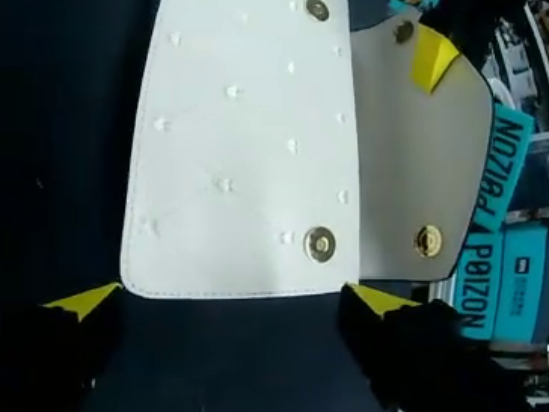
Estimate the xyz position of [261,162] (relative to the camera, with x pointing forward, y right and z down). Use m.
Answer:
(0.157, -0.006, -0.022)

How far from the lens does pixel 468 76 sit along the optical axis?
0.150 metres

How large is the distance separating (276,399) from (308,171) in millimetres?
227

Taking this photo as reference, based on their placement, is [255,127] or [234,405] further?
[234,405]

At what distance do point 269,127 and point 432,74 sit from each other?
0.106 metres

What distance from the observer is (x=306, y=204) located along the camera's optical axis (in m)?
0.170

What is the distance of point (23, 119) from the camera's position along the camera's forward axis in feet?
0.410

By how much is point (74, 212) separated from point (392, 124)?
0.655ft

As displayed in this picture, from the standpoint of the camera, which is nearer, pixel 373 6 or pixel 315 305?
pixel 315 305

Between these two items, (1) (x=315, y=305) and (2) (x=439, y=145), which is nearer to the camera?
(2) (x=439, y=145)

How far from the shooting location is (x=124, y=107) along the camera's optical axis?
0.555 feet

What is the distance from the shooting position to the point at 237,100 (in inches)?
5.97

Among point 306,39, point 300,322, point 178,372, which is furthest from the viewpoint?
point 300,322

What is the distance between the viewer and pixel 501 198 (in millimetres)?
751

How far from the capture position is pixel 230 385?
228mm

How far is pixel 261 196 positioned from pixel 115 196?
0.279ft

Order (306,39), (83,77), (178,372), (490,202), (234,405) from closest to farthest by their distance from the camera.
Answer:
(83,77) < (306,39) < (178,372) < (234,405) < (490,202)

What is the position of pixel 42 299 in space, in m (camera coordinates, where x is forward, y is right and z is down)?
(0.134, -0.121, 0.055)

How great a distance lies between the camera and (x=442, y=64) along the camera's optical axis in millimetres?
158

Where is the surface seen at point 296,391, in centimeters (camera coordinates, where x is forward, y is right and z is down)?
(28.8, 2.8, 19.1)

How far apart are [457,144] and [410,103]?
0.142ft

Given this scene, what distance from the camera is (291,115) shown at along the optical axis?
167 millimetres

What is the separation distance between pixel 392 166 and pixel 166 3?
0.163m
